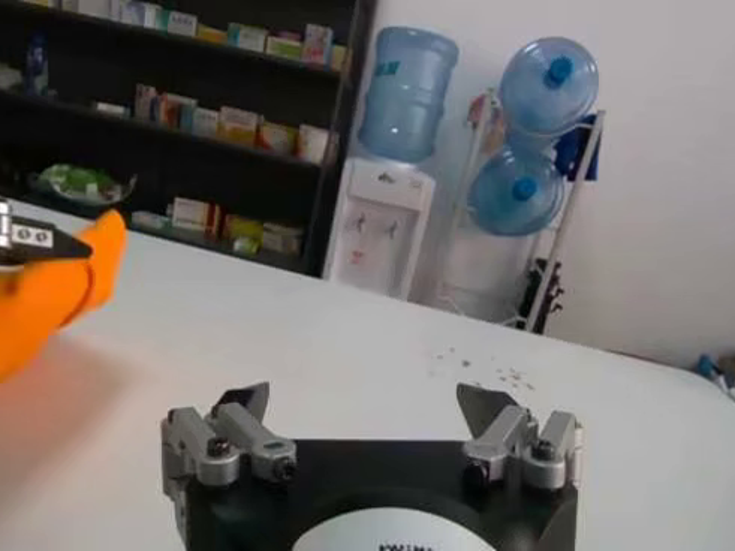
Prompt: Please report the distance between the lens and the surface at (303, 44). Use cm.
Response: It's 167.2 cm away.

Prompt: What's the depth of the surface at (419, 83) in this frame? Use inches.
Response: Close to 60.1 in.

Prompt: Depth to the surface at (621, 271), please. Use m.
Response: Around 1.934 m.

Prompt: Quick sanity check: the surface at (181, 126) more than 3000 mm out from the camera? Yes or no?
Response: no

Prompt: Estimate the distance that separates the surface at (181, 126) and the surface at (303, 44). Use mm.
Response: Around 558 mm.

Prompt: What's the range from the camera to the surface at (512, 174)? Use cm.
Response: The depth is 153.1 cm.

